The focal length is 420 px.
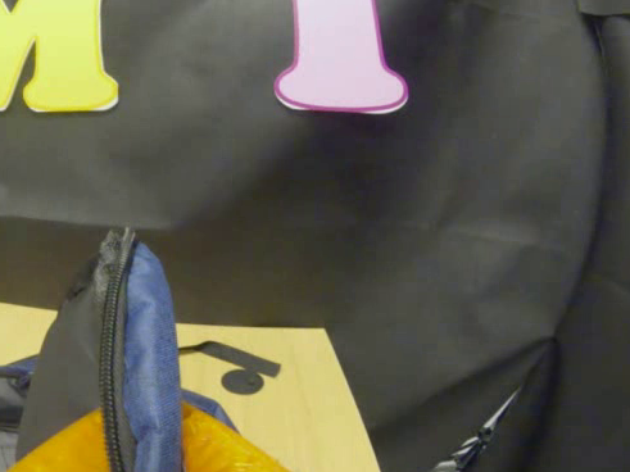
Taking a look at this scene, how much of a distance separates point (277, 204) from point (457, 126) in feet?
0.867

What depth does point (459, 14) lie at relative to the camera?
0.464m

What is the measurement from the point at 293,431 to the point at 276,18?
0.529m

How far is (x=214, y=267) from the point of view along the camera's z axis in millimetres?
550

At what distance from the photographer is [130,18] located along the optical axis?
1.437 ft

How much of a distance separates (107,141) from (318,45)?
297 mm

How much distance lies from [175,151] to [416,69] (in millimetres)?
324

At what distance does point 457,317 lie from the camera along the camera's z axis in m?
0.600

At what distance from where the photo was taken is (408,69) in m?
0.474

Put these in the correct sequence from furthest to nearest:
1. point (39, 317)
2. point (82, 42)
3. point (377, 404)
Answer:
point (377, 404) > point (39, 317) > point (82, 42)

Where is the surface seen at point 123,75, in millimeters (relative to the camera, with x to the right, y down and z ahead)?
(-221, -236, 456)

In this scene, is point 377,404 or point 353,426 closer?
point 353,426

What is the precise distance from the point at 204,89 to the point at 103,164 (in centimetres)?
17.1

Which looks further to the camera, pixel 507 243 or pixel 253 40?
pixel 507 243

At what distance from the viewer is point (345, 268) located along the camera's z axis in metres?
0.576

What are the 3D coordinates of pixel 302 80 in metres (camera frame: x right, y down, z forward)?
(-0.002, -0.201, 0.463)

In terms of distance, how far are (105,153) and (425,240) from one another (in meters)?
0.439

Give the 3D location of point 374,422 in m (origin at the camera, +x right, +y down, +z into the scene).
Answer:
(0.129, 0.347, 0.658)

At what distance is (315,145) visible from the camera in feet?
1.635

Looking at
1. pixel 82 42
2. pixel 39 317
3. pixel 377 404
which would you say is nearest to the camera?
pixel 82 42

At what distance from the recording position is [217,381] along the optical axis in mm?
477

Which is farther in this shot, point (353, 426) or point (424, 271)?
point (424, 271)

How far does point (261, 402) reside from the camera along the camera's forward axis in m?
0.457
